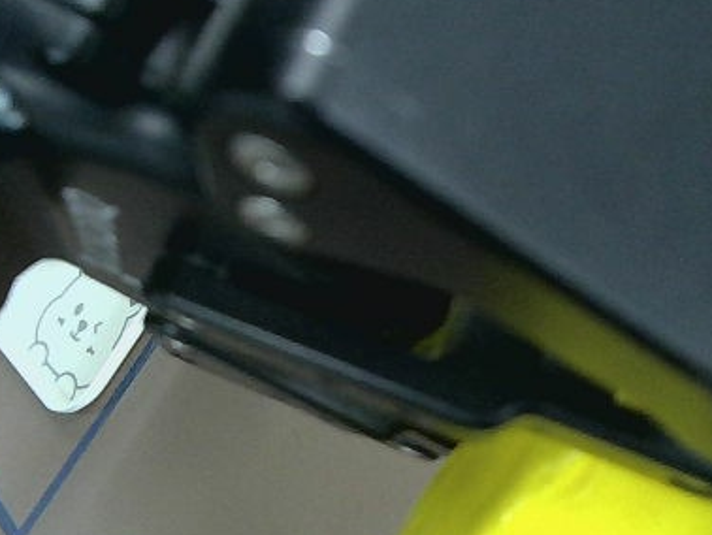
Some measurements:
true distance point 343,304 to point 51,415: 20.5 inches
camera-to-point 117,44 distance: 3.9 inches
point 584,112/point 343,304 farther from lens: Point 343,304
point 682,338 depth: 3.1 inches
